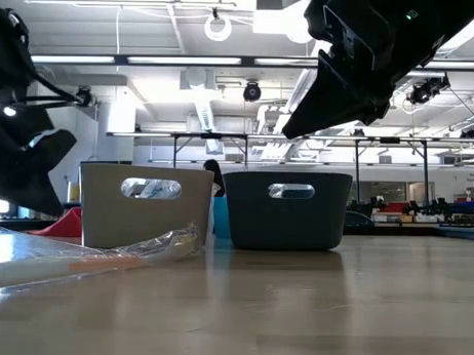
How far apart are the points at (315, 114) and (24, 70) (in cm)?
28.0
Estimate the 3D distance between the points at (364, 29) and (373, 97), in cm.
14.8
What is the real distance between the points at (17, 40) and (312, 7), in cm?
28.8
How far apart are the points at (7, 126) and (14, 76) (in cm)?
8.5
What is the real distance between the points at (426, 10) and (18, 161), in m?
0.396
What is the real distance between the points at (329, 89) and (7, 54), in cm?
29.7
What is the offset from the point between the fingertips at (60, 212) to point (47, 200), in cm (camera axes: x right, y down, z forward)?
-0.2, -1.7, -2.6
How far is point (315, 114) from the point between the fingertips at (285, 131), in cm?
3.4
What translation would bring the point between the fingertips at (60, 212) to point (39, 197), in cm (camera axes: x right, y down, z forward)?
-0.5, -2.2, -3.9
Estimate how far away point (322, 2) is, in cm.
23.1
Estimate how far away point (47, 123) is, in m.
0.420
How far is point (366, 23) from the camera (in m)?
0.219
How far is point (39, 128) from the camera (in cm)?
40.8
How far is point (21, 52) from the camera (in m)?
0.327
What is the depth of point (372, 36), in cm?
21.7
